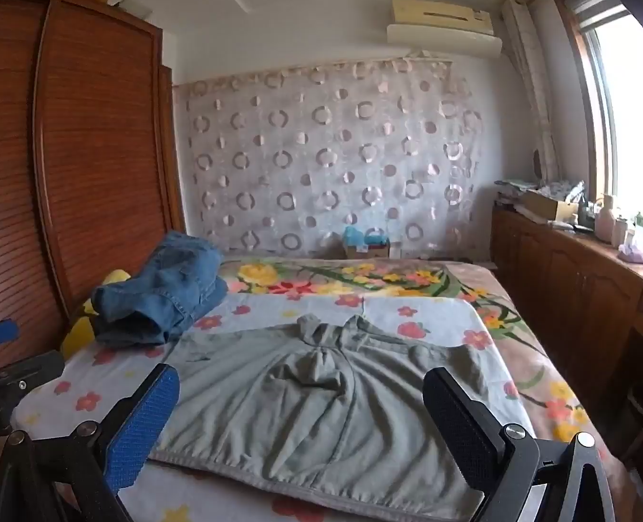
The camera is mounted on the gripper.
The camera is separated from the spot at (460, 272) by 1360 millimeters.
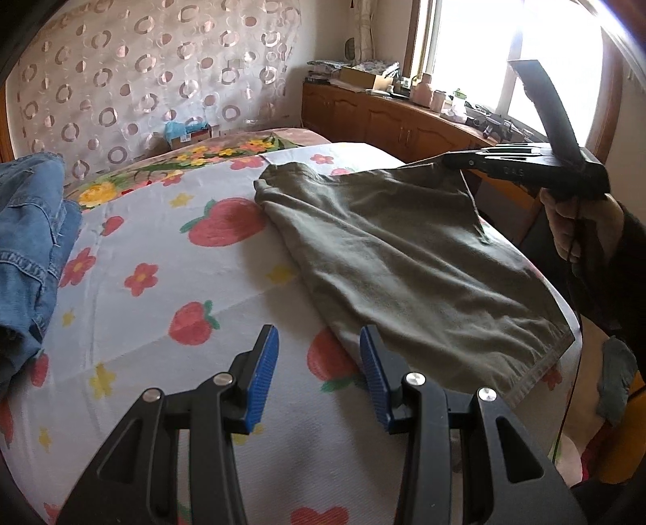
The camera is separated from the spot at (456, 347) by 136 millimeters.
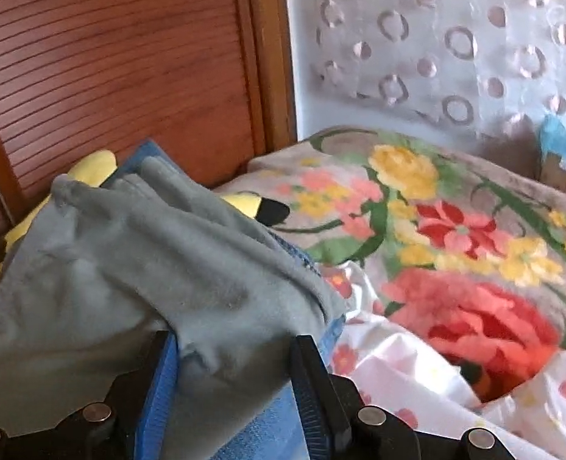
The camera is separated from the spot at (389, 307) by 607 millimeters.
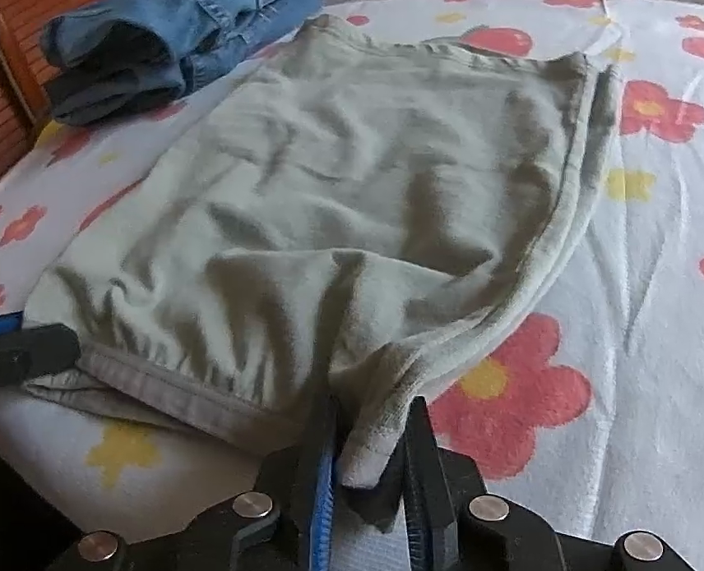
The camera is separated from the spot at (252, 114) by 259 millimeters.
